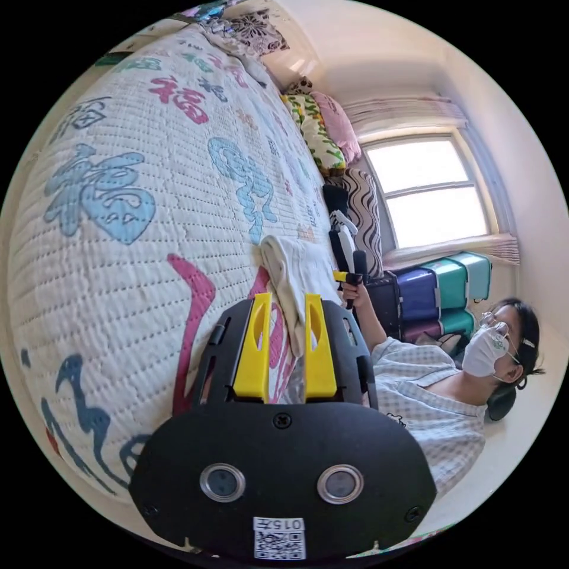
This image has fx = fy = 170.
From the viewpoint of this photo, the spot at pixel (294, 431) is 4.2 centimetres away.
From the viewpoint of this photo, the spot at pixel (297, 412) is 4.8 centimetres away.
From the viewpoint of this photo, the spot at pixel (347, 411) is 4.7 centimetres away.
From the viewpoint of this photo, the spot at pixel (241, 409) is 4.8 centimetres away.
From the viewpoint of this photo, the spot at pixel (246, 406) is 4.9 centimetres away.
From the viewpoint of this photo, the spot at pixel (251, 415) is 4.7 centimetres away.
